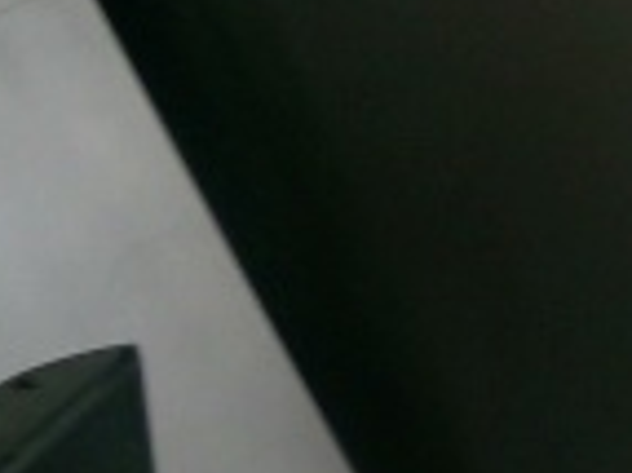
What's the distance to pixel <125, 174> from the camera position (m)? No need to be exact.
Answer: Maybe 0.23 meters.
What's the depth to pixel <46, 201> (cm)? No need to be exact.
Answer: 23 centimeters.
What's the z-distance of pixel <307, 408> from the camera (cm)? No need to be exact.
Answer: Somewhere near 19 centimeters.
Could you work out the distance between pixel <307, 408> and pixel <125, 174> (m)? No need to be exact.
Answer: Approximately 0.07 meters.
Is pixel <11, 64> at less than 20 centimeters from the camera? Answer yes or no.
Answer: No.
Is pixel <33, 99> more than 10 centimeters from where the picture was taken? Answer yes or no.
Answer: Yes.
